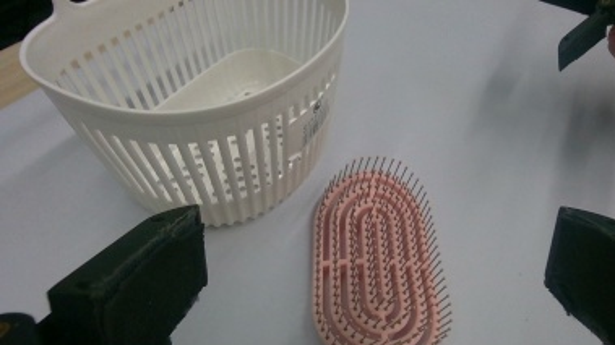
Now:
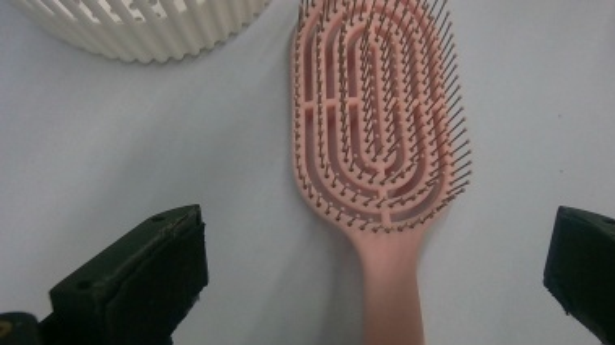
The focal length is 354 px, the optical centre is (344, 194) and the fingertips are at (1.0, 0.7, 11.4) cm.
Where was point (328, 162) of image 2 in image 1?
[342, 311]
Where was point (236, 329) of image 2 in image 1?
out of view
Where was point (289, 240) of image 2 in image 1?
out of view
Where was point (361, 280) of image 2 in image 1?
out of view
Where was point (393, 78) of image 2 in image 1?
[390, 245]
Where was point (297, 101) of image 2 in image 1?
[317, 260]
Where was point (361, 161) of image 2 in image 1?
[367, 310]
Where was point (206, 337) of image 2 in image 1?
out of view
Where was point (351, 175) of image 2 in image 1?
[359, 321]
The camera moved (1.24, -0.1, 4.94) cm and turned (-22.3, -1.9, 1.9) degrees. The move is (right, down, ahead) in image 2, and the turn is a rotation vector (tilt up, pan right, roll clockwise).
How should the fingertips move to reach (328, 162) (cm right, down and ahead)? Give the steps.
In image 1: (342, 311)
Lens distortion: small
Corrected for the turn = (342, 311) rotated by (22.3, 1.9, -1.9) degrees = (355, 169)
Disparity in x = 355 − 328 = 27 px
Pixels from centre = 355 − 344 = 11 px
Depth = (focal length × move right − pixels from centre × move ahead) / disparity = (354 × 1.24 − 11 × 4.94) / 27 = (438.96 − 54.34) / 27 = 384.62 / 27 = 14.2 cm
Right of the camera = (x − centre x) × depth / focal length = (328 − 344) × 14.2 / 354 = -0.6 cm
Down from the camera = (y − centre y) × depth / focal length = (162 − 194) × 14.2 / 354 = -1.3 cm
From the fingertips = (right, down, depth) − fingertips = (-0.6, -1.3, 14.2) − (1.0, 0.7, 11.4) = (-1.6, -2.0, 2.8) cm
Would closing now pinch that exact spot? no
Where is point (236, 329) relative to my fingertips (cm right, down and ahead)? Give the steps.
In image 1: out of view, so can't triangulate
Estimated depth ≈ 14.4 cm
Right of the camera = (x − centre x) × depth / focal length = (236 − 344) × 14.4 / 354 = -4.4 cm
Down from the camera = (y − centre y) × depth / focal length = (329 − 194) × 14.4 / 354 = 5.5 cm
From the fingertips = (right, down, depth) − fingertips = (-4.4, 5.5, 14.4) − (1.0, 0.7, 11.4) = (-5.4, 4.8, 3.0) cm
Would closing now pinch that exact spot? no
